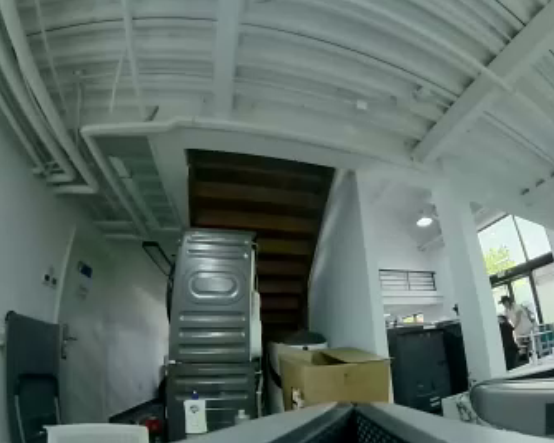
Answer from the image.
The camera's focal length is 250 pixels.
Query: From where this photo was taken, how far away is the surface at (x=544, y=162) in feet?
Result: About 6.0 feet.
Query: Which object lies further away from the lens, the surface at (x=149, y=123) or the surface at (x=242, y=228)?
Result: The surface at (x=242, y=228).
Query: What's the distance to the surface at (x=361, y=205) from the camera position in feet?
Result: About 6.4 feet.
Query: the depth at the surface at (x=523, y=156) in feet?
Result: About 6.1 feet.
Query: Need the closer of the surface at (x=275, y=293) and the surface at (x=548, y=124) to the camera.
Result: The surface at (x=548, y=124).
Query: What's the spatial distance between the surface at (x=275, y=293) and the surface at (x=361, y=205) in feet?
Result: About 5.0 feet.
